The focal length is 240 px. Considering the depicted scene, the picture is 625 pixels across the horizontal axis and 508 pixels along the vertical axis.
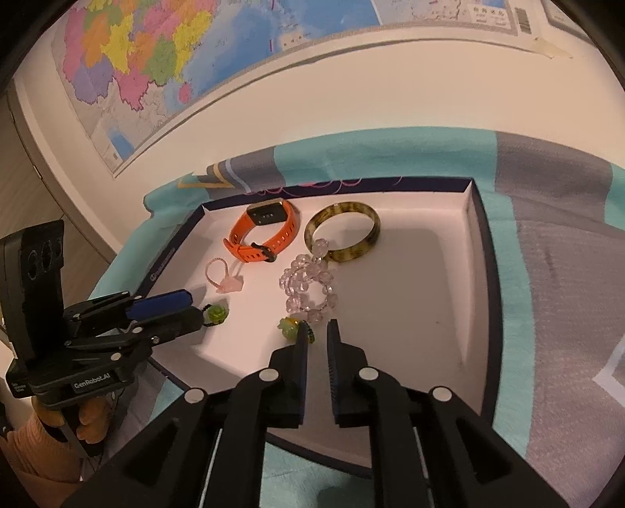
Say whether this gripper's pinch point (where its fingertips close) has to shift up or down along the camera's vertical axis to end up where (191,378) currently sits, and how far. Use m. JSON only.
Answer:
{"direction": "down", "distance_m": 0.046}

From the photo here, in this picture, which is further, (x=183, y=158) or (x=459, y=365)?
(x=183, y=158)

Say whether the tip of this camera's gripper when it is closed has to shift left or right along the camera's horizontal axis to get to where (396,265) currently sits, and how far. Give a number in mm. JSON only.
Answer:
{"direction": "right", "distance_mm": 54}

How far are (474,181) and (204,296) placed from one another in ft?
0.799

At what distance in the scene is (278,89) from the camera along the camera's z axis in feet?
0.704

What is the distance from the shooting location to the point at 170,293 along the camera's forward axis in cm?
17.4

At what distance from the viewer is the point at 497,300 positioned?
0.288ft

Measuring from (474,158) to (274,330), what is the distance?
0.775 ft

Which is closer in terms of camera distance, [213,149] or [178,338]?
[178,338]

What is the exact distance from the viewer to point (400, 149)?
8.14 inches

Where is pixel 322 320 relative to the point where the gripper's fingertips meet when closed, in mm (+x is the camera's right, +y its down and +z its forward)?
(4, -5, 19)

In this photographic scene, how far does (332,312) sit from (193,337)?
0.390 ft

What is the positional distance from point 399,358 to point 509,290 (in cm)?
8.4

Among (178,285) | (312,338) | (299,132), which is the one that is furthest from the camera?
(299,132)

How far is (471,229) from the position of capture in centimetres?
14.5

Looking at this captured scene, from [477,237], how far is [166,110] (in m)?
0.450

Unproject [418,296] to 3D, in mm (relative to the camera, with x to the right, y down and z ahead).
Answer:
(64, 16, 136)

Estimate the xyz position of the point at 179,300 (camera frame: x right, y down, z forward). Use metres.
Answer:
(-0.112, 0.025, 0.176)

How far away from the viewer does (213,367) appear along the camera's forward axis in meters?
0.153

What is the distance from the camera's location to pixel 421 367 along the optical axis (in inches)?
4.33

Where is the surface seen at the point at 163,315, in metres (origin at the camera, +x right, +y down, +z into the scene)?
(-0.102, 0.031, 0.137)

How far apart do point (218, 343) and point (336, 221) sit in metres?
0.138

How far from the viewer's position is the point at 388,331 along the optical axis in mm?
130

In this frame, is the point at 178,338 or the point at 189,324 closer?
the point at 189,324

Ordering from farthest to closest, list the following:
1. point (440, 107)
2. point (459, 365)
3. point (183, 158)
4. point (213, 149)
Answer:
1. point (183, 158)
2. point (213, 149)
3. point (440, 107)
4. point (459, 365)

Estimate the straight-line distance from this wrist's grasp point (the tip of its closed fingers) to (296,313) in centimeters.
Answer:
2.8

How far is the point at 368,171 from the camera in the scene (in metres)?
0.240
